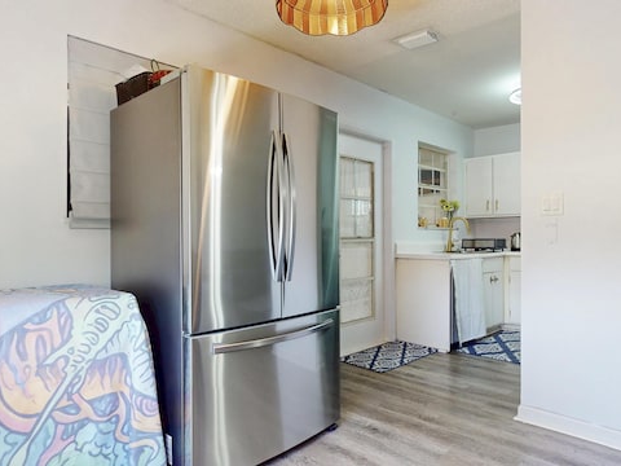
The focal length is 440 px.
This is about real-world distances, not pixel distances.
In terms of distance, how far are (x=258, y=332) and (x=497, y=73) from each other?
3012 millimetres

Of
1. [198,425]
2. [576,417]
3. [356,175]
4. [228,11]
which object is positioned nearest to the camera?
[198,425]

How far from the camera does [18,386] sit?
5.17 feet

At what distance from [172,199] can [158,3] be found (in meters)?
1.38

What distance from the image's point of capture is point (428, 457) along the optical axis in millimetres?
2040

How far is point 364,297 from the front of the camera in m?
4.14

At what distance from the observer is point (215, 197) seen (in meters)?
1.90

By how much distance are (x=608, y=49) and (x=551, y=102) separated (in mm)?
346

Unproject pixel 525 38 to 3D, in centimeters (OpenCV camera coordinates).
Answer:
(121, -110, 237)

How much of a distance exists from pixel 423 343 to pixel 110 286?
2815 millimetres

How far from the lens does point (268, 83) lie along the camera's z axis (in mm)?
3173

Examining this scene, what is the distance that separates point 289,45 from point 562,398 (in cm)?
285

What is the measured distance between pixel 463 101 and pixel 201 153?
3.41 metres

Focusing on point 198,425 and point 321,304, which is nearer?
point 198,425

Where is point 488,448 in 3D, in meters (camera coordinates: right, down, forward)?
(0.88, 1.06, 2.10)

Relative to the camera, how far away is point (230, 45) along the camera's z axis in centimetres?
293

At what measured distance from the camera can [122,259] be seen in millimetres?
2262

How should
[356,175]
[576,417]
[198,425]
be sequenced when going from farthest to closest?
[356,175]
[576,417]
[198,425]

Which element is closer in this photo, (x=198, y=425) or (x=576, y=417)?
(x=198, y=425)

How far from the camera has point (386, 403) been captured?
2739 millimetres

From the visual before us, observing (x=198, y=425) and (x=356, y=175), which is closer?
(x=198, y=425)

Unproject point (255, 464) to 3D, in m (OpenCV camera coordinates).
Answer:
(-0.24, 1.05, 2.02)

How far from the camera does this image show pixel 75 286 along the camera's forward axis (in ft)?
6.95
